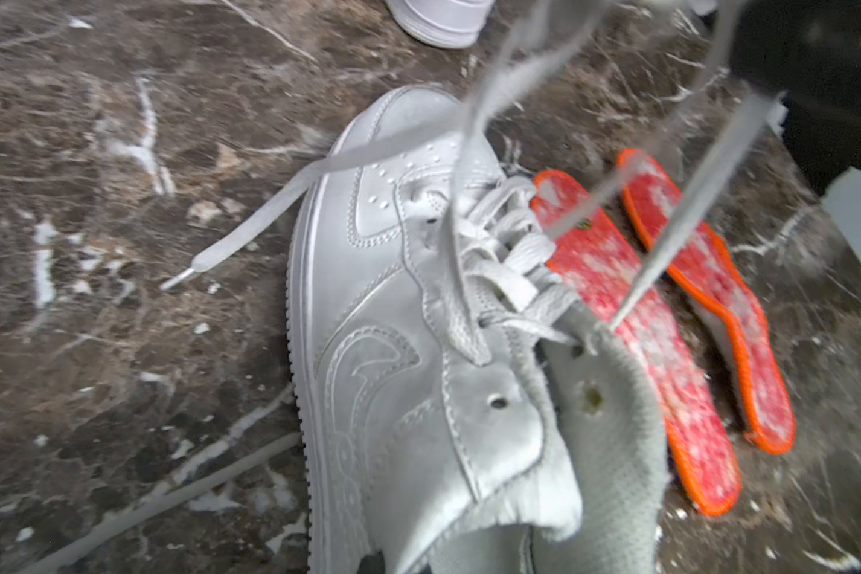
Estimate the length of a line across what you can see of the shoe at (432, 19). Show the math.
True span ≈ 6.6 cm
Endpoints: (395, 19), (486, 19)
Span in the image = 486 − 395 = 91 px
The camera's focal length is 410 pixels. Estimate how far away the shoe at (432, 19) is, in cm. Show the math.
Distance = focal length × true span ÷ span in the image = 410 × 6.6 ÷ 91 = 29.7 cm
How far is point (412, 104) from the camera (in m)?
0.18
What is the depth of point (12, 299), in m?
0.17
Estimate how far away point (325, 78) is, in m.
0.26
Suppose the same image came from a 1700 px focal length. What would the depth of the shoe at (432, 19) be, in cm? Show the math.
Distance = focal length × true span ÷ span in the image = 1700 × 6.6 ÷ 91 = 123.3 cm
